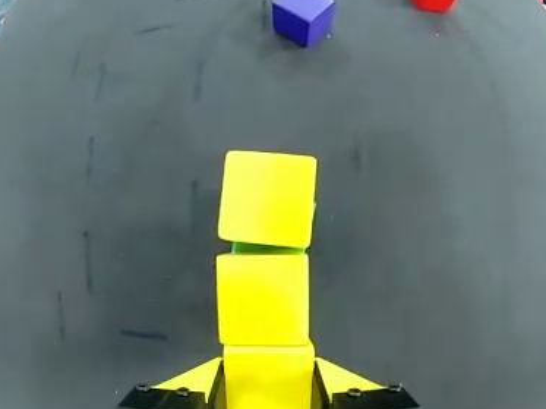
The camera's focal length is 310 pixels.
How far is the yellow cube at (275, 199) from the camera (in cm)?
10.0
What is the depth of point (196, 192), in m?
0.189
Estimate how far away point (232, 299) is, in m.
0.099
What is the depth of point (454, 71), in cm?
17.7
